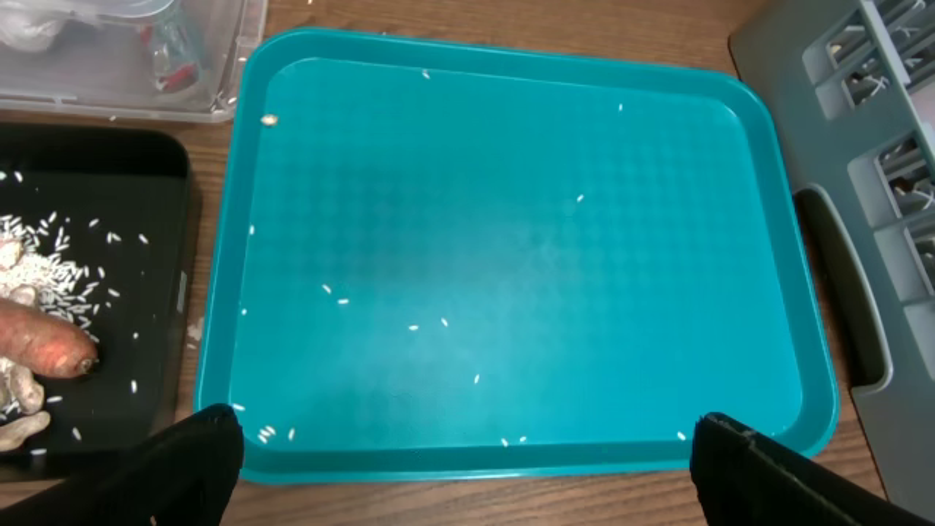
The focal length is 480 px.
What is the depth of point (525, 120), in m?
0.364
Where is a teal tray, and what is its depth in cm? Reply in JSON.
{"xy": [531, 199], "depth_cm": 34.5}
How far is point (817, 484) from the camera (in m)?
0.065
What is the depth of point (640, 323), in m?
0.331
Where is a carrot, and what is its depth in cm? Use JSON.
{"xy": [44, 342], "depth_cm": 24.2}
